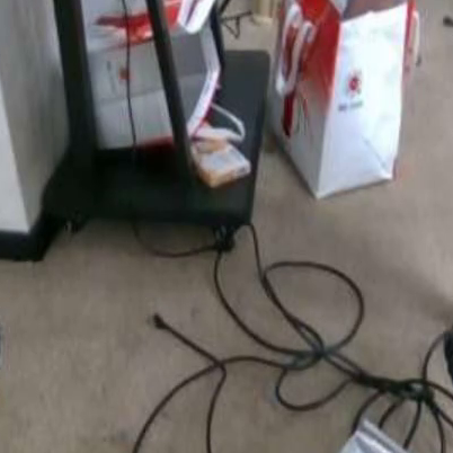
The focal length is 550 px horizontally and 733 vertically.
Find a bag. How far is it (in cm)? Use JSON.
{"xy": [347, 45], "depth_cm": 101.7}
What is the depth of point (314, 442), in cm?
77.0
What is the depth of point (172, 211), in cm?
103.5
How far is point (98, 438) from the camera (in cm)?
79.1
